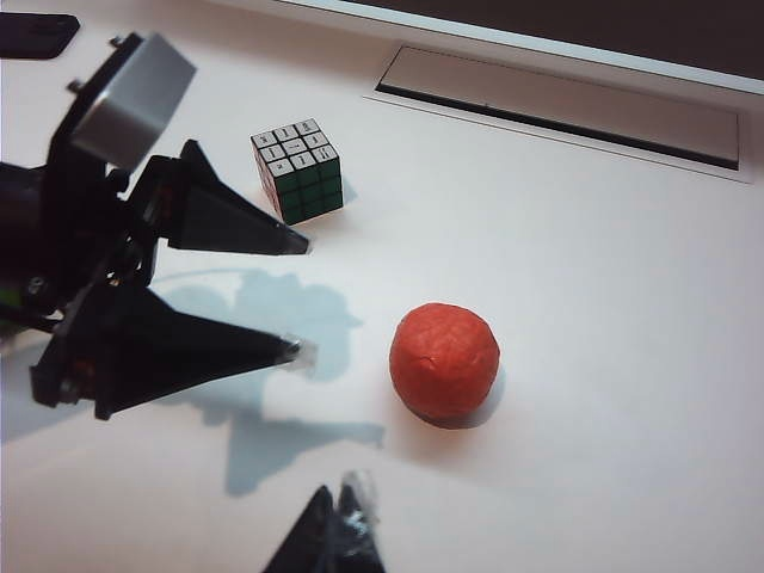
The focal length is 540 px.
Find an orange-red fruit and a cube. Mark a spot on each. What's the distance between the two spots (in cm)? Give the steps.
Orange-red fruit: pixel (444, 351), depth ≈ 32.4 cm
Cube: pixel (299, 161), depth ≈ 43.7 cm
Difference across the image ≈ 17.5 cm
Depth difference = 43.7 − 32.4 = 11.3 cm
Straight-line distance = √(difference across the image² + depth difference²) = √(17.5² + 11.3²) = 20.8 cm
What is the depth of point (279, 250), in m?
0.307
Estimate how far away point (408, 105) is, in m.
0.572
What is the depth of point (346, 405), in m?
0.375
